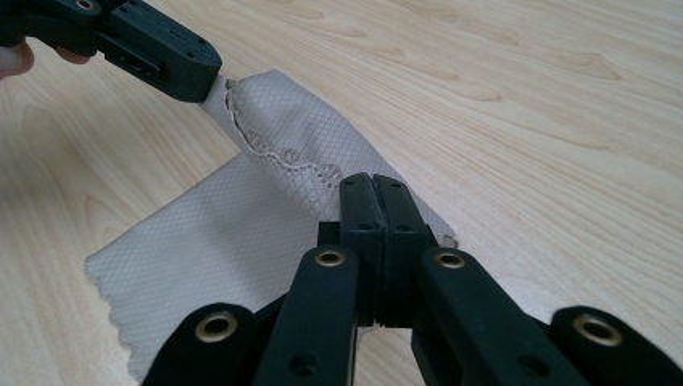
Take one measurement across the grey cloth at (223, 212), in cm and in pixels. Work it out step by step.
Actual span ~ 14.8 cm
Edge pixels: (113, 322), (330, 106)
Apparent span = sqrt((330 - 113)**2 + (322 - 106)**2) = 306 px
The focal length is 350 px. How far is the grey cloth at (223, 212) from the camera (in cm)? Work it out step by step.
Depth = focal length * actual span / apparent span = 350 * 14.8 / 306 = 16.9 cm
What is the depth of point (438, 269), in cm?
7.0
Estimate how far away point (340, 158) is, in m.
0.16
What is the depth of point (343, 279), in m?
0.07
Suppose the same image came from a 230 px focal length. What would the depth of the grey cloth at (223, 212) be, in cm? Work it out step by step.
Depth = focal length * actual span / apparent span = 230 * 14.8 / 306 = 11.1 cm
